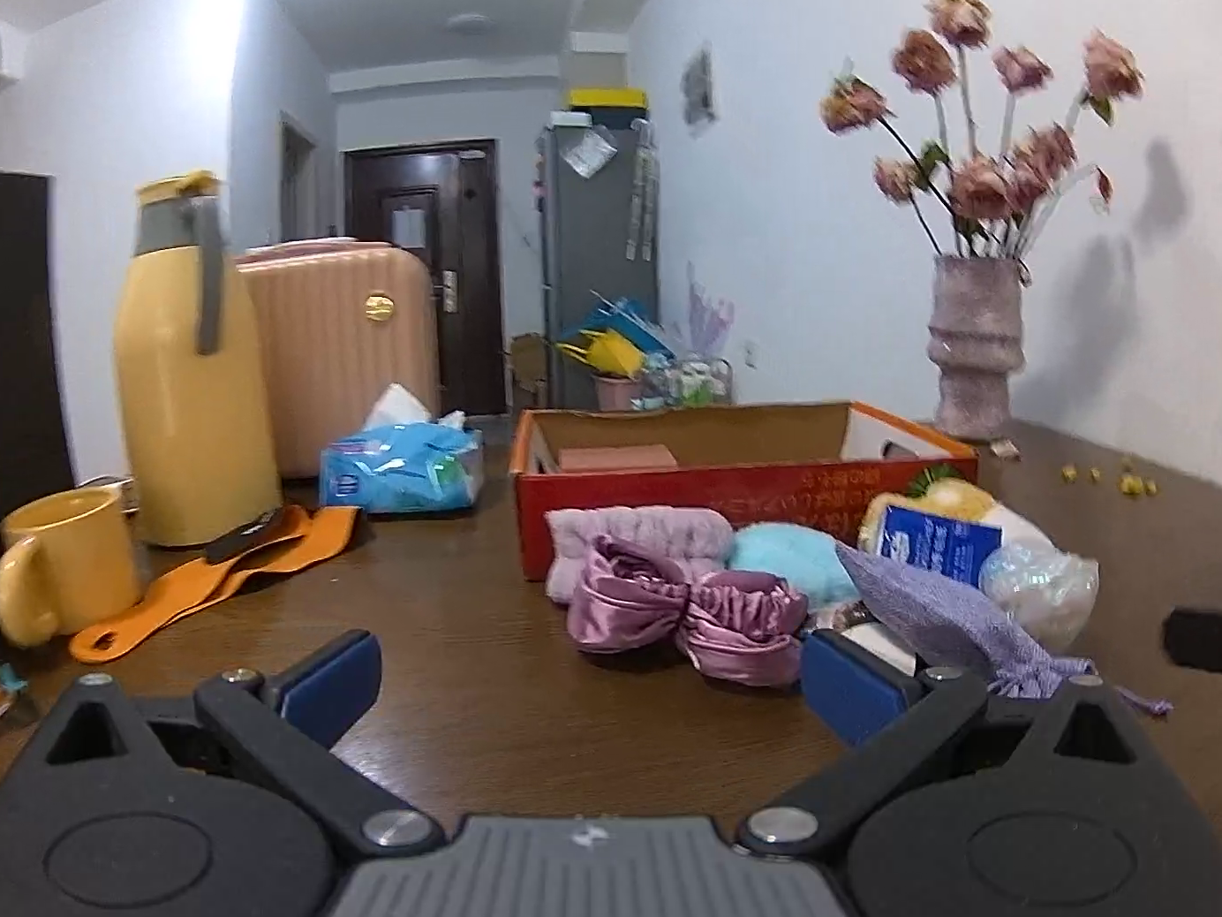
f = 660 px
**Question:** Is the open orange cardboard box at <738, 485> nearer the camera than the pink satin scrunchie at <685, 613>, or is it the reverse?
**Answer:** pink satin scrunchie

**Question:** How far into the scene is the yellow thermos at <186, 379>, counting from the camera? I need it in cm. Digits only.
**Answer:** 44.8

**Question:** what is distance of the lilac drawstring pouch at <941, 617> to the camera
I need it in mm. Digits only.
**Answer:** 247

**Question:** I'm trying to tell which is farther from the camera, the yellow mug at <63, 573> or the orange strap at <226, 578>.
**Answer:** orange strap

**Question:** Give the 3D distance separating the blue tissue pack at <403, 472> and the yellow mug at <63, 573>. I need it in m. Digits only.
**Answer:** 0.289

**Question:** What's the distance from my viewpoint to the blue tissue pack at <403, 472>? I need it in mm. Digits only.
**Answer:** 534

